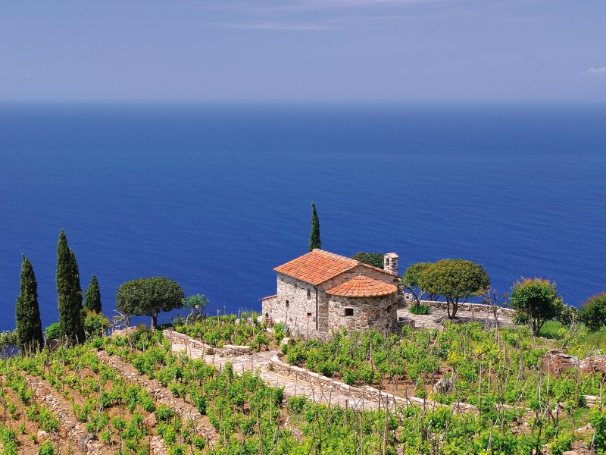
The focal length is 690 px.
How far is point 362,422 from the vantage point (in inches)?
912

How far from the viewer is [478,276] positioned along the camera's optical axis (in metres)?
44.0

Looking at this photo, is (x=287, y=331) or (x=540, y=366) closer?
(x=540, y=366)

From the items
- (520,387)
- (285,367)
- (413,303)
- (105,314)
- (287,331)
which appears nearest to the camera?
(520,387)

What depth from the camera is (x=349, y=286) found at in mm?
36812

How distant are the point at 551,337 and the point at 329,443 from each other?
2411cm

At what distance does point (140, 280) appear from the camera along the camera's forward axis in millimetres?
46156

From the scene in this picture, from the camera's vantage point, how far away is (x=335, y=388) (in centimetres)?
2900

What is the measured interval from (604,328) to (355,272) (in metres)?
15.6

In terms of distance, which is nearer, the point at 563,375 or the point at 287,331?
the point at 563,375

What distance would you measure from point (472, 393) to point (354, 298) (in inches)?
440

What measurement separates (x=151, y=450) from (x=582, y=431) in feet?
48.5

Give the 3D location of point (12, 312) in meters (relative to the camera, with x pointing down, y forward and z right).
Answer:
(9.94, 79.94, -33.89)

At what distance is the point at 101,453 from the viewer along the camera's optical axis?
83.6ft

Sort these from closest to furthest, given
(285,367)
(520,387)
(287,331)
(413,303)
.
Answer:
1. (520,387)
2. (285,367)
3. (287,331)
4. (413,303)

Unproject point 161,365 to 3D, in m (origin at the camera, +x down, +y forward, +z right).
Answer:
(6.57, 32.75, -6.75)

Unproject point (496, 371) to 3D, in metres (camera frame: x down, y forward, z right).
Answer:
(6.01, 28.55, 8.06)

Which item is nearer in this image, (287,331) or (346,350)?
(346,350)

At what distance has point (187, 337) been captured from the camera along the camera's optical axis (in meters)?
37.6

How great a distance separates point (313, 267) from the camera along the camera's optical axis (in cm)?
3938

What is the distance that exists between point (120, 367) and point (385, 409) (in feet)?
48.7

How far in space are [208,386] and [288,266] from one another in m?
13.0

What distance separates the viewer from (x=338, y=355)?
105 feet
